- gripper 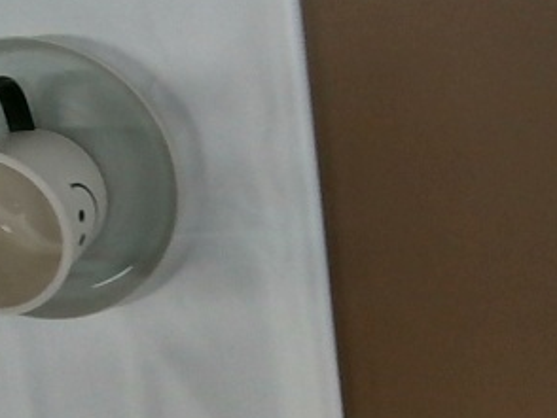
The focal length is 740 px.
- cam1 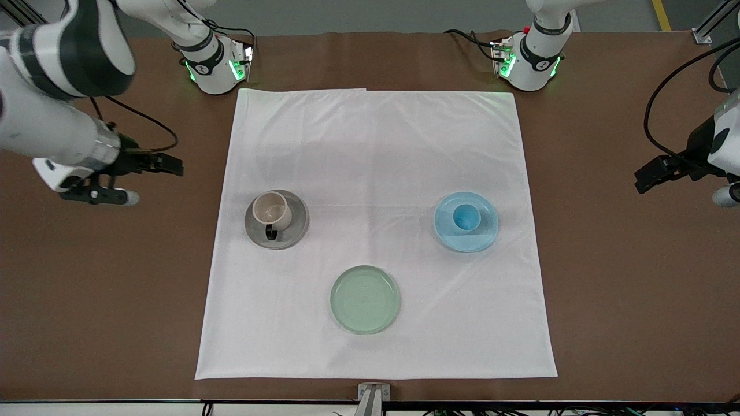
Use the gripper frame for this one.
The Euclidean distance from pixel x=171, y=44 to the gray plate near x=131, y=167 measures 8.1 cm.
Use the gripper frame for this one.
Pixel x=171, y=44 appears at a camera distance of 45.7 cm.
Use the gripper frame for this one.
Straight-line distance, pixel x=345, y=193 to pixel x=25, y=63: 21.5 cm.
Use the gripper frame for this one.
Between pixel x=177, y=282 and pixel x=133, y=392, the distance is 9.5 cm.
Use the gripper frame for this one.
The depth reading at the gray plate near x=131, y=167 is 47.5 cm.
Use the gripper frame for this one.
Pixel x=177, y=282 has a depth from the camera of 50.3 cm.
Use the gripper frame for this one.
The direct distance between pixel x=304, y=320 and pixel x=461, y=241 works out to 11.9 cm.
